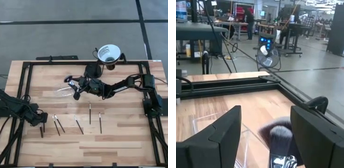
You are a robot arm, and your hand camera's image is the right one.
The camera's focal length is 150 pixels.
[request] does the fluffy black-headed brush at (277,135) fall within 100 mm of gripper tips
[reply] yes
